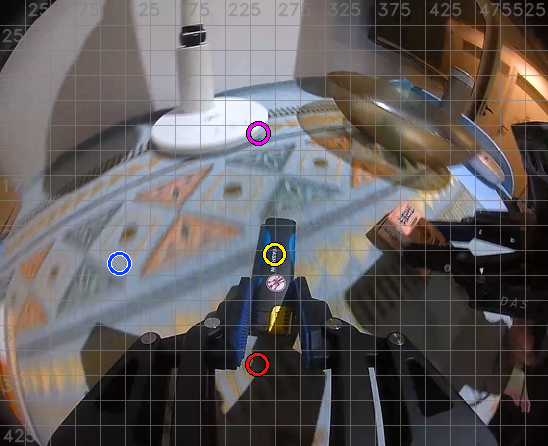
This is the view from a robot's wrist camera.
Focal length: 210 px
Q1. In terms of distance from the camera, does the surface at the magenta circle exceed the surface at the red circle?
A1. Yes.

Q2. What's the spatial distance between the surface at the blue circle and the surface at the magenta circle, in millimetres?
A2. Around 196 mm.

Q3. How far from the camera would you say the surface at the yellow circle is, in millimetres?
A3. Around 132 mm.

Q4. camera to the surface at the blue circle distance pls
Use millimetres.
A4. Around 130 mm.

